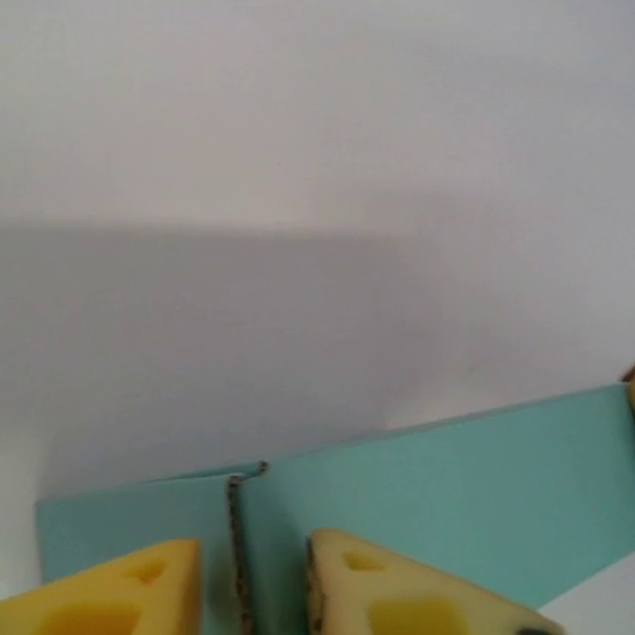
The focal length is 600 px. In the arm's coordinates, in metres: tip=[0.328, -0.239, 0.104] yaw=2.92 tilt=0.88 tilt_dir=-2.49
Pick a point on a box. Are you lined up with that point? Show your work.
Box: at (476, 490)
Spot straight below the gripper: (137, 536)
Gap right in the picture ≈ 0.053 m
Gap up in the picture ≈ 0.010 m
Picture right, in the arm's axes = (cos(yaw), sin(yaw)) = (cos(2.92), sin(2.92)) = (-0.976, 0.220)
Picture up, in the arm's axes = (-sin(yaw), cos(yaw)) = (-0.220, -0.976)
Move = gap right · picture right + gap up · picture up = 0.053 · (-0.976, 0.220) + 0.010 · (-0.220, -0.976) = (-0.054, 0.002) m
New position = tip + move = (0.328, -0.239) + (-0.054, 0.002) = (0.274, -0.237) m
Length of the move = √((-0.054)² + 0.002²) = 0.054 m
Lined up (within 0.02 m)? 0.054 ≥ 0.02, so no
